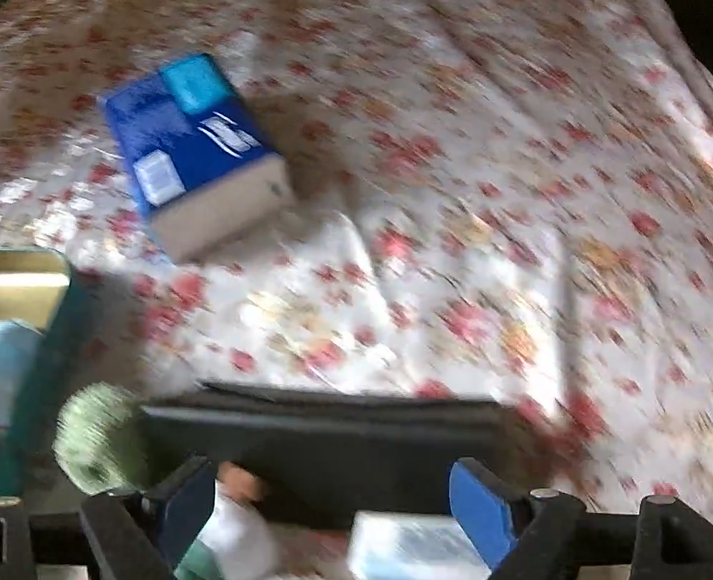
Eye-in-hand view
(1) What is the distance between the camera and the spot at pixel (37, 257)? Measure in meters. No need to be exact. Digits only.
Solution: 0.34
(2) How far from the camera would you say the spot at pixel (454, 548) is? Measure in meters. No need to be exact. Digits only.
Solution: 0.19
(3) How do the spot at pixel (251, 28) and the spot at pixel (565, 306) compare, which is closer to the camera?
Solution: spot at pixel (565, 306)
(4) Could you check which is nearer to the camera, the spot at pixel (617, 173) or the spot at pixel (176, 233)?
Solution: spot at pixel (176, 233)
(5) Compute the depth of the spot at pixel (573, 452) in camera coordinates. Measure in meters. No need to be exact. Digits only.
Solution: 0.24
(6) how far between the spot at pixel (617, 173) and the spot at pixel (454, 548)
Measure in meters. No need to be exact. Digits only.
Solution: 0.32
